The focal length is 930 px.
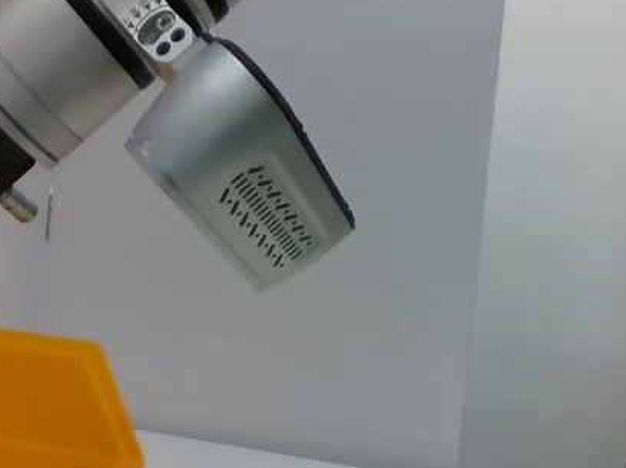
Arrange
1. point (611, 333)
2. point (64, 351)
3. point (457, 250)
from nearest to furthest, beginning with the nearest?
point (64, 351)
point (457, 250)
point (611, 333)

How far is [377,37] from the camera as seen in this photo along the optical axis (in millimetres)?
808

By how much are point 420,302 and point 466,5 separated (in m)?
0.250

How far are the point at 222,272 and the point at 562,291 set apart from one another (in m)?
1.747

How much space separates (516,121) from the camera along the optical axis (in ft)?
7.989

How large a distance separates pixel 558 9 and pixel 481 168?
1.773 meters

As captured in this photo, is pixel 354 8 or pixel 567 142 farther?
pixel 567 142

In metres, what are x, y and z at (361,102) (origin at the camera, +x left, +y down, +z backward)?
(-0.041, -0.113, -0.808)

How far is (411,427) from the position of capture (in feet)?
2.574

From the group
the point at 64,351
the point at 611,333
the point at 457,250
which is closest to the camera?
the point at 64,351

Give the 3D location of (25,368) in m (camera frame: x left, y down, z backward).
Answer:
(0.158, 0.074, -0.501)

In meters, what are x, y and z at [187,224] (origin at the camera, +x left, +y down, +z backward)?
(0.114, -0.008, -0.835)

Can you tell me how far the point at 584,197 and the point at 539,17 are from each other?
1.531ft

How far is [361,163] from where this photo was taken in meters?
0.806

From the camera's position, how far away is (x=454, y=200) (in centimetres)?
79.2

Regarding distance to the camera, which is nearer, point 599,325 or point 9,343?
point 9,343

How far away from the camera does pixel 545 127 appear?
2425 millimetres

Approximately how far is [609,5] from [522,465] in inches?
46.36

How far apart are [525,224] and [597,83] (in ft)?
1.276

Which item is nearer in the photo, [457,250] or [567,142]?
[457,250]

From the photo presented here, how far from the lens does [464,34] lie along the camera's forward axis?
795 mm

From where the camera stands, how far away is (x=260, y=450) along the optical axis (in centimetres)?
80.5

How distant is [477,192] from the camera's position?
790 millimetres
